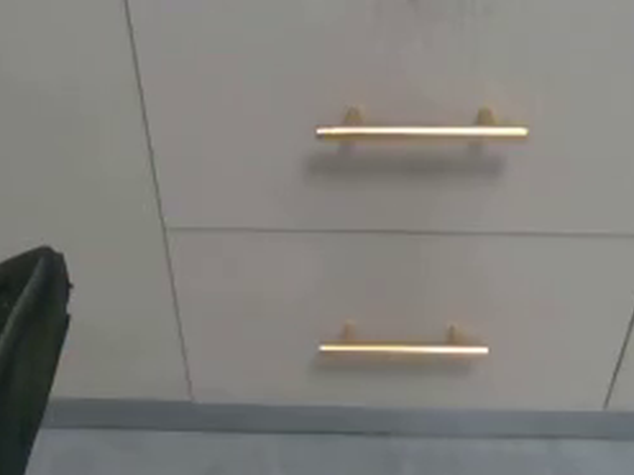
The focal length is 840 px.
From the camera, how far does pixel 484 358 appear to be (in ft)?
2.78

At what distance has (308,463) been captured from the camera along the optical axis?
857 mm

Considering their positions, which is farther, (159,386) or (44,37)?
(159,386)

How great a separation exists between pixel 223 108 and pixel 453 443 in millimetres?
442

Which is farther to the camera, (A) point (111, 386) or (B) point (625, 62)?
(A) point (111, 386)

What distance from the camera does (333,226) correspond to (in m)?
0.73

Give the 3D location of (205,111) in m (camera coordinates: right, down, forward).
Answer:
(-0.087, -0.098, 0.661)

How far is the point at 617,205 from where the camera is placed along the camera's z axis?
0.71 m

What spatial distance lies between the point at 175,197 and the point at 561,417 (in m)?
0.47

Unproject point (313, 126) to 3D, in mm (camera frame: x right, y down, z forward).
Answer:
(-3, -88, 669)

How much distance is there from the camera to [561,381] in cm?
86.9

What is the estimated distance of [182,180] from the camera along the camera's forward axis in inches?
27.89

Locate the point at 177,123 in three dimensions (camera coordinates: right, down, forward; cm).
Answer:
(-11.1, -9.0, 67.2)

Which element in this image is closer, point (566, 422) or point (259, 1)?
point (259, 1)

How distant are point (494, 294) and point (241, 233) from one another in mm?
245

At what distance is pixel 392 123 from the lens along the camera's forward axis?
2.187 feet

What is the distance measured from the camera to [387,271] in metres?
0.77

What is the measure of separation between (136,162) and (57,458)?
0.36 metres

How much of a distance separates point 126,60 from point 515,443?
0.55m

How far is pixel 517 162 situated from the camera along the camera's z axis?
0.69 m

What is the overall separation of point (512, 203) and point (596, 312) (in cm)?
16.7
